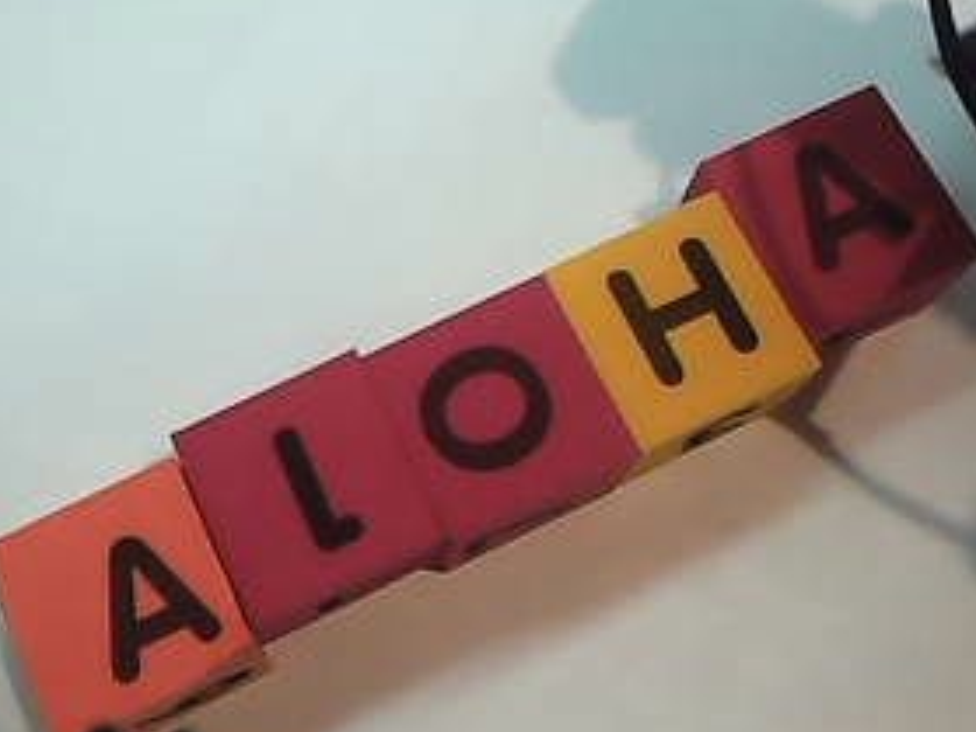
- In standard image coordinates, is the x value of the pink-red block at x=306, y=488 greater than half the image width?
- No
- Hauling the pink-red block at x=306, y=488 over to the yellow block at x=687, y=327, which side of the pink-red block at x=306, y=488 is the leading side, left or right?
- Right
